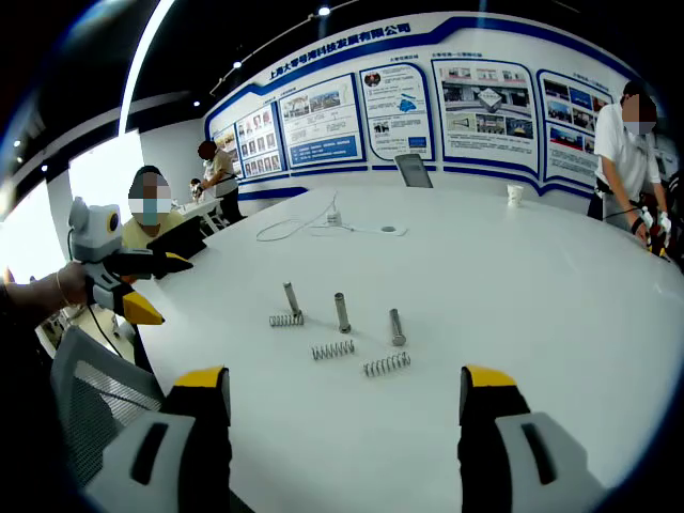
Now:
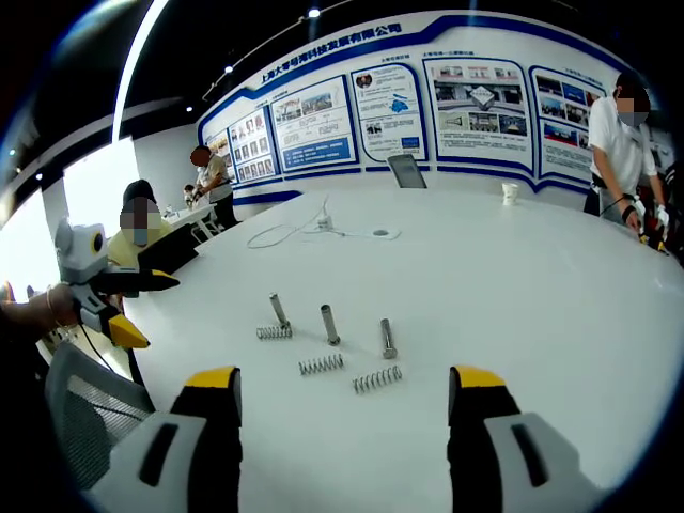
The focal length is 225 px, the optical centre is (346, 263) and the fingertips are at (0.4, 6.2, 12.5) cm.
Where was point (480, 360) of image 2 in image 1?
[486, 357]
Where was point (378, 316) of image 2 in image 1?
[387, 307]
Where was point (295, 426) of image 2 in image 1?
[306, 410]
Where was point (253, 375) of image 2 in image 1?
[264, 361]
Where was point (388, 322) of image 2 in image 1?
[397, 312]
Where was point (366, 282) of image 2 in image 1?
[374, 275]
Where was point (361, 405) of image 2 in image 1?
[370, 391]
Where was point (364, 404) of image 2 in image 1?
[373, 390]
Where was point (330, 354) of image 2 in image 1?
[342, 340]
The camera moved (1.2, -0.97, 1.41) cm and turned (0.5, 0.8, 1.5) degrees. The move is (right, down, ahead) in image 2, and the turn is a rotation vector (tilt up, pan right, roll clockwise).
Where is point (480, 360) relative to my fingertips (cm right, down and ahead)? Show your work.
In image 1: (486, 357)
Lens distortion: too large to triangulate
Depth ≈ 21.0 cm
Right of the camera ≈ 15.6 cm
Down from the camera ≈ 11.2 cm
From the fingertips = (right, down, depth) - fingertips = (15.6, 11.2, 21.0) - (0.4, 6.2, 12.5) = (15.2, 5.0, 8.5) cm
Between the fingers? no
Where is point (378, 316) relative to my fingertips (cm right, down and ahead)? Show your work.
In image 1: (387, 307)
Lens distortion: small
With the camera's turn undone = (387, 307) rotated by (-0.5, -0.8, -1.5) degrees = (385, 308)
Disparity in y = 308 - 316 = -8 px, too small to triangulate
Depth ≈ 31.0 cm
Right of the camera ≈ 4.6 cm
Down from the camera ≈ 7.5 cm
From the fingertips = (right, down, depth) - fingertips = (4.6, 7.5, 31.0) - (0.4, 6.2, 12.5) = (4.2, 1.3, 18.5) cm
Between the fingers? no
